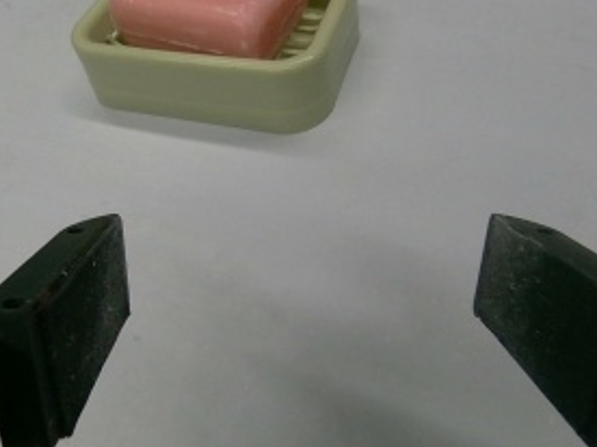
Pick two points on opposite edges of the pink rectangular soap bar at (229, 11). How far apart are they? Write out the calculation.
Real span ≈ 8.5 cm
Edge pixels: (109, 11), (301, 11)
Apparent span = 301 − 109 = 192 px
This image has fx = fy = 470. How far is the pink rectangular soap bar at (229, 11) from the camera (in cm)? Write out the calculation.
Depth = focal length × real span / apparent span = 470 × 8.5 / 192 = 20.8 cm
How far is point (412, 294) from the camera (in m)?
0.157
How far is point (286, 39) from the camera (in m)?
0.205
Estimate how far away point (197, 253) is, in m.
0.178
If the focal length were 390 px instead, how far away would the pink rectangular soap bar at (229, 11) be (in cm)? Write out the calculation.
Depth = focal length × real span / apparent span = 390 × 8.5 / 192 = 17.3 cm
